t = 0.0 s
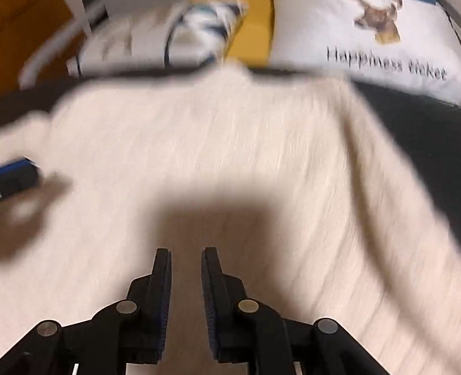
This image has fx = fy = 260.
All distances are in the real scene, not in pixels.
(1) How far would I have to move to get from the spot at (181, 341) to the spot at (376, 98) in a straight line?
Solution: approximately 21.4 cm
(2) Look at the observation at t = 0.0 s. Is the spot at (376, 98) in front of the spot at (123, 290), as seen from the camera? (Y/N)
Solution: N
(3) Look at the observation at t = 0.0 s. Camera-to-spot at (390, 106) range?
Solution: approximately 17.0 cm
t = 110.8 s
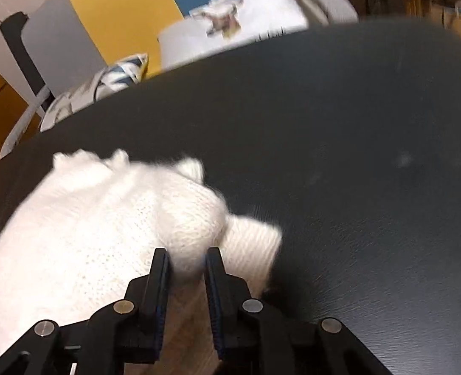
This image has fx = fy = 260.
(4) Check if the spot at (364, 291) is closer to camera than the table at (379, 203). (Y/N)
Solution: Y
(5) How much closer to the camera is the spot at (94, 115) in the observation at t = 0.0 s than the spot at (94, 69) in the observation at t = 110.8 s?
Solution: 71.7 cm
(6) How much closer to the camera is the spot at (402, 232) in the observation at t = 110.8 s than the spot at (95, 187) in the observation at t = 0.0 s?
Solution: 4.3 cm
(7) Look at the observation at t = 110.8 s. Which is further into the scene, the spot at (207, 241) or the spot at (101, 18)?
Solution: the spot at (101, 18)
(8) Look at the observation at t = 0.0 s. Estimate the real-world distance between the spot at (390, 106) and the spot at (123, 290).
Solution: approximately 22.7 cm
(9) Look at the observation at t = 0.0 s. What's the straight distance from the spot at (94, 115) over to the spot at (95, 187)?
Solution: approximately 8.0 cm
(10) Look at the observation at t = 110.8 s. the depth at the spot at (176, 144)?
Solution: approximately 24.3 cm
